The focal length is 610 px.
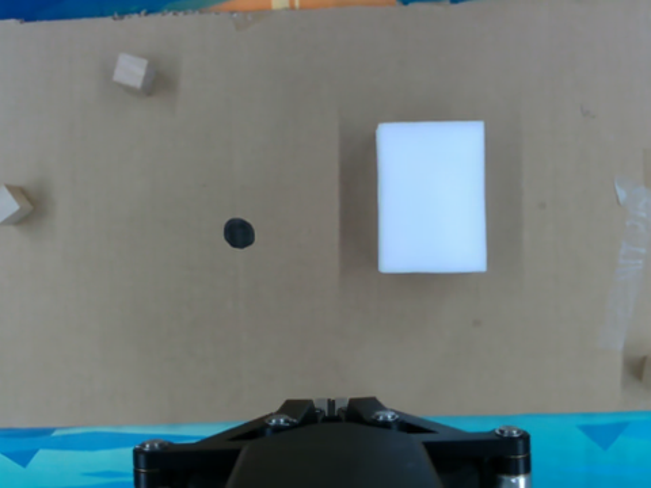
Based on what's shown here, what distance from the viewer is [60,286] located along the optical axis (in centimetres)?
44.2

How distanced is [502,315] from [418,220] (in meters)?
0.098

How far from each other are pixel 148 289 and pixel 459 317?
223 millimetres

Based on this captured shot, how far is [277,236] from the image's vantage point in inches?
17.29

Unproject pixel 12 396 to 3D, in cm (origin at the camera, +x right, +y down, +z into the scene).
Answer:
(-22.4, 10.9, 44.3)

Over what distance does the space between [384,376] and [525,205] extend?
158mm

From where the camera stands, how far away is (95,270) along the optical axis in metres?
0.442

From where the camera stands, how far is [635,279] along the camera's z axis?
0.434 metres

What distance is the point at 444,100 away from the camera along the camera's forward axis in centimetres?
43.8

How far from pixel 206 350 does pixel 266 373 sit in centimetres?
4.6

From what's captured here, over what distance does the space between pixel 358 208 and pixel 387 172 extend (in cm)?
4.1

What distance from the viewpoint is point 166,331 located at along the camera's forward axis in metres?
0.441

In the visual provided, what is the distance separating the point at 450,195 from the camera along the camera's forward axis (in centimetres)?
40.5

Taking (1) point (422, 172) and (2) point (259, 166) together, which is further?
(2) point (259, 166)

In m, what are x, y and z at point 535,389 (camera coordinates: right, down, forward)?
(0.150, 0.104, 0.436)

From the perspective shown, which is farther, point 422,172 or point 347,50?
point 347,50

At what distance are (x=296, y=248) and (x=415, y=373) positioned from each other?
0.124m

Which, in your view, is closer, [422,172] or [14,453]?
[422,172]

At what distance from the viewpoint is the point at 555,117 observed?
436mm

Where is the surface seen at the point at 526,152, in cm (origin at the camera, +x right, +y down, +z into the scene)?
(14.4, -6.5, 43.6)

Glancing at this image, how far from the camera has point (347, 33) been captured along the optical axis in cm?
43.9
